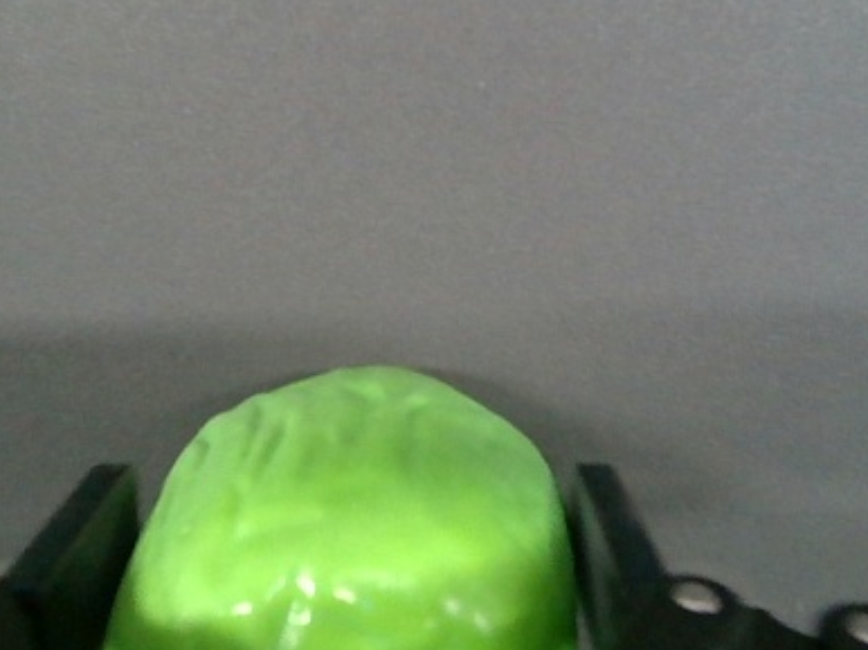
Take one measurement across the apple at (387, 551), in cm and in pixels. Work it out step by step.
True span ≈ 6.3 cm
Edges: (133, 551), (570, 551)
Span in the image = 570 − 133 = 437 px
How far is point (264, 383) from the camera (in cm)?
17.0
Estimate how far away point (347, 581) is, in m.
0.110
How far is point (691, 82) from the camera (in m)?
0.162
